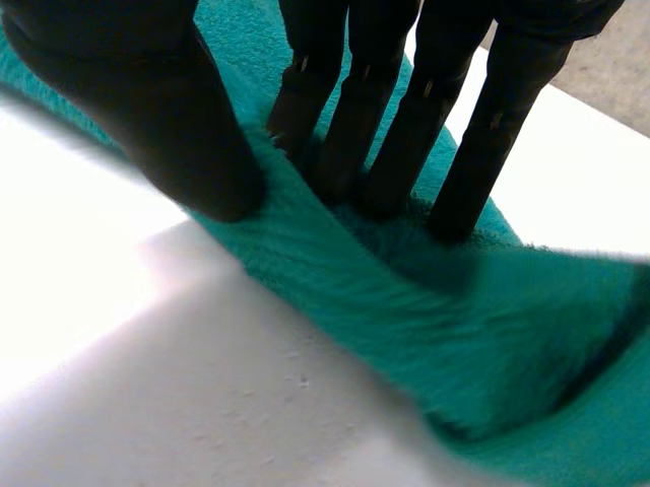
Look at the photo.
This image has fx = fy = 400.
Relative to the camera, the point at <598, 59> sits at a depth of 48.5 cm.
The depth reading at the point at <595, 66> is 48.9 cm.
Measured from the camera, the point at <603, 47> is 47.8 cm away.
